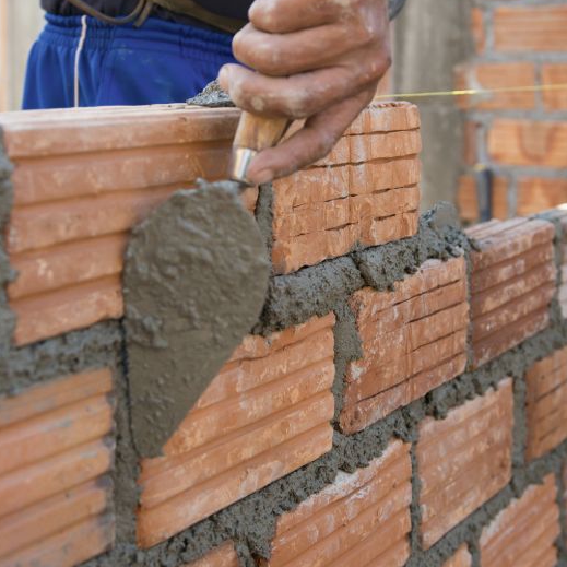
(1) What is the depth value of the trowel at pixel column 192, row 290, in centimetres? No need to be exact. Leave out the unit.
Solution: 119
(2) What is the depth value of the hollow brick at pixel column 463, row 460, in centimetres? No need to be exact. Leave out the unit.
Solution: 160
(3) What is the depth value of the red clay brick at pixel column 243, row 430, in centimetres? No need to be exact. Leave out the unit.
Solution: 128
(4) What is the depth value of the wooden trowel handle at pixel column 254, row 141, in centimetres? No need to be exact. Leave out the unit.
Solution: 119
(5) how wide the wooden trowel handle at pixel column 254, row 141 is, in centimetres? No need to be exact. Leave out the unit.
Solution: 3
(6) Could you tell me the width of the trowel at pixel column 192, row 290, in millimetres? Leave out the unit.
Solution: 110
